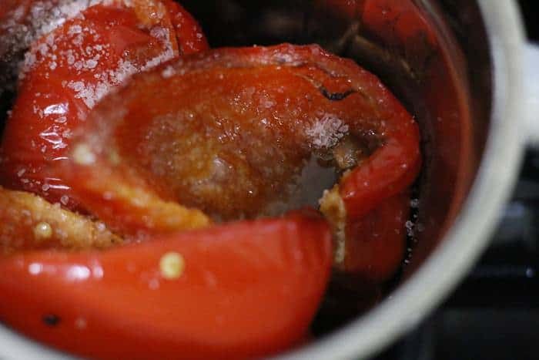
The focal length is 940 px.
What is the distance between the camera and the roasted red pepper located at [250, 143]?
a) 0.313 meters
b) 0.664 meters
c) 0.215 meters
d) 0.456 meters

c

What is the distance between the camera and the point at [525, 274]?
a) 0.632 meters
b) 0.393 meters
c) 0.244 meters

c

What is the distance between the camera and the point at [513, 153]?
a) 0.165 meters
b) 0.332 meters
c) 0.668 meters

a

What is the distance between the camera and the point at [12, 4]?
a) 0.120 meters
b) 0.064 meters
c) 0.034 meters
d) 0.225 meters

d

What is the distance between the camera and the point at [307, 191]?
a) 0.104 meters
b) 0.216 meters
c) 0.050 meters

b

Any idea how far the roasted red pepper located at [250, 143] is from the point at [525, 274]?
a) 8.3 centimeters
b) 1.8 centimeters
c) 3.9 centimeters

a

